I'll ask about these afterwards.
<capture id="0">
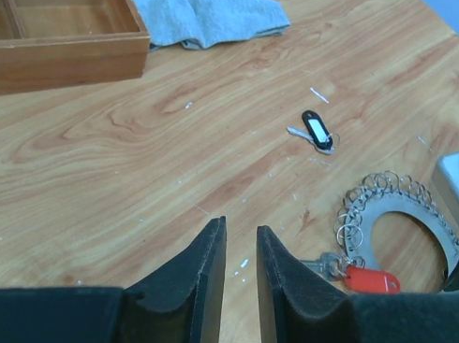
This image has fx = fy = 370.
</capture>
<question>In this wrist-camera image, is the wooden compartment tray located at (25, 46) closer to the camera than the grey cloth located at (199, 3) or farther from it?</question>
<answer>closer</answer>
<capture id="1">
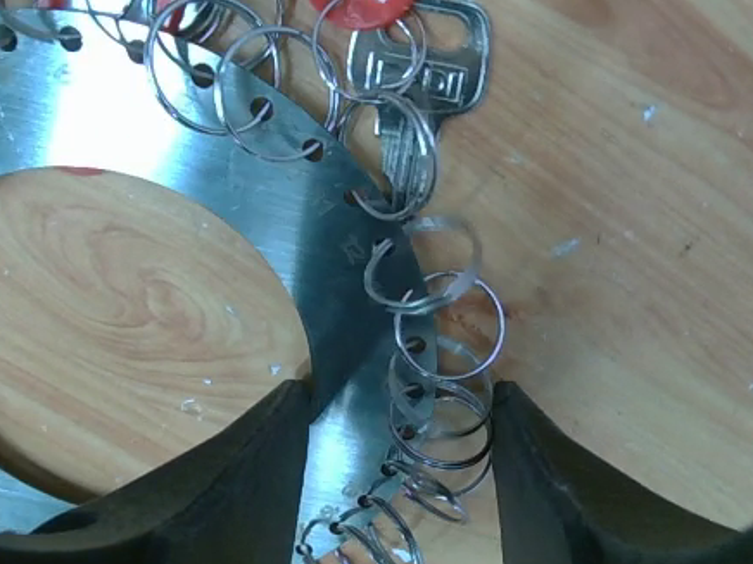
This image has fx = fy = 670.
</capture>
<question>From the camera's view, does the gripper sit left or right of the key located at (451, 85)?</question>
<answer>left</answer>
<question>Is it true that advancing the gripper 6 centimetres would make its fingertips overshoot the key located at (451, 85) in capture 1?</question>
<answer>yes</answer>
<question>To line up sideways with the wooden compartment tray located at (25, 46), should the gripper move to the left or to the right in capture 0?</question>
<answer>left</answer>
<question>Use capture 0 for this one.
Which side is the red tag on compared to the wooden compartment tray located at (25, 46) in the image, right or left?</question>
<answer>right</answer>
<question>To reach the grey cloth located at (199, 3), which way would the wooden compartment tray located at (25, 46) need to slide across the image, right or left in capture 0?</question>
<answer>right</answer>
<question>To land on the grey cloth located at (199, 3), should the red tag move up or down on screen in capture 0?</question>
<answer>up</answer>
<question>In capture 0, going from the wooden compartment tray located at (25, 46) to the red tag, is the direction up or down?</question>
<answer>down</answer>
